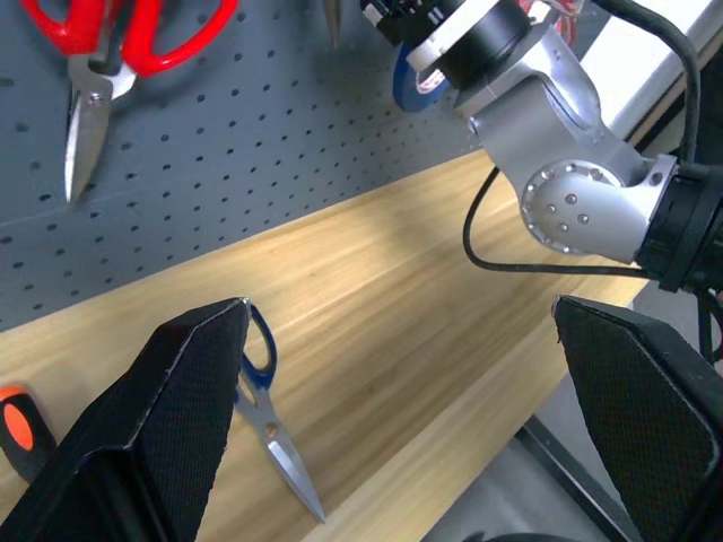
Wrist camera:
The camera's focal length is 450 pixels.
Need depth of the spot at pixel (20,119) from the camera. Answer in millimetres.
About 212 mm

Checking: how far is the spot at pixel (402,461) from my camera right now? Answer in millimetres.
About 331 mm

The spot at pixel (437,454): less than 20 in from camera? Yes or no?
Yes

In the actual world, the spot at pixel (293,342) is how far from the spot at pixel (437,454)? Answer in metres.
About 0.145 m

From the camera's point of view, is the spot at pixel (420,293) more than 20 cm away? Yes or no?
Yes

